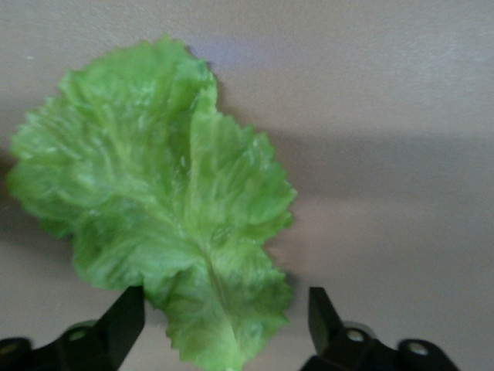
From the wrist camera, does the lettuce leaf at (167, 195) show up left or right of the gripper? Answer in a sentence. I'd say left.
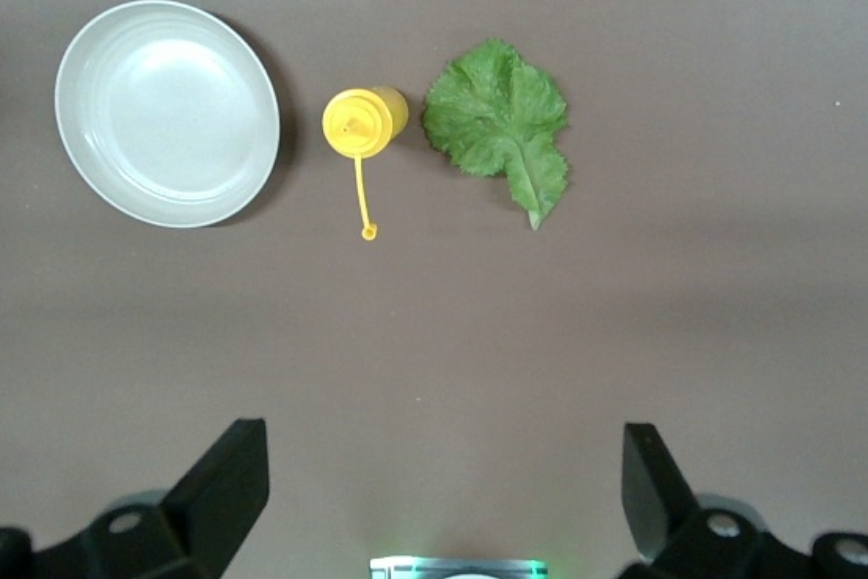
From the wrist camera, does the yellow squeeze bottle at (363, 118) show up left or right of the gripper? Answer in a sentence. I'd say left.
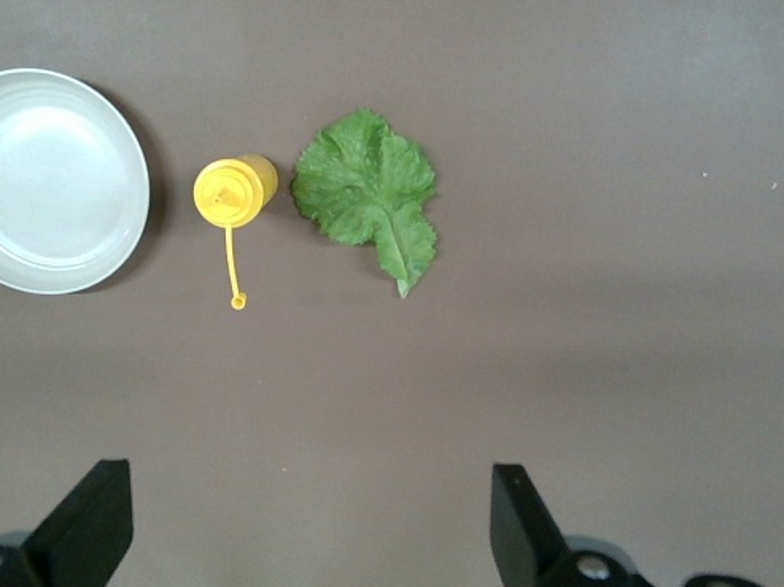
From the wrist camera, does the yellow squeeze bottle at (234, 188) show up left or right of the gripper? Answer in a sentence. I'd say left.
